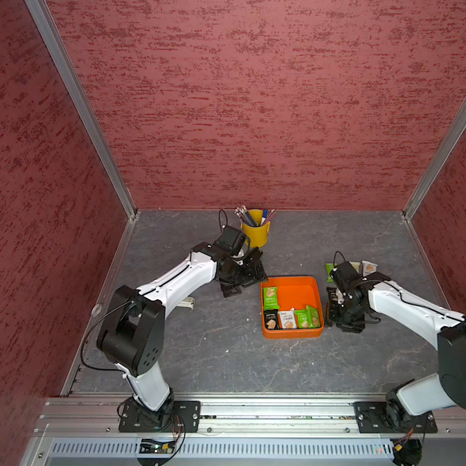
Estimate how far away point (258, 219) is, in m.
1.07
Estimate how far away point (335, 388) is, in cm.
80.4
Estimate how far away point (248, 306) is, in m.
0.96
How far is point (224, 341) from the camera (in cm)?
88.8
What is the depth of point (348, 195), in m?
1.21
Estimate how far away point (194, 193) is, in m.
1.20
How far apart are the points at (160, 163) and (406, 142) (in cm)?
89.4
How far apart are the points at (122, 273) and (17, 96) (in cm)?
59.5
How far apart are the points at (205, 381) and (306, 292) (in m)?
0.42
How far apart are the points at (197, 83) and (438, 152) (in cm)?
85.1
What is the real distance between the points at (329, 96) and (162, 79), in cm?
50.4
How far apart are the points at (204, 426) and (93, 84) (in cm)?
102.1
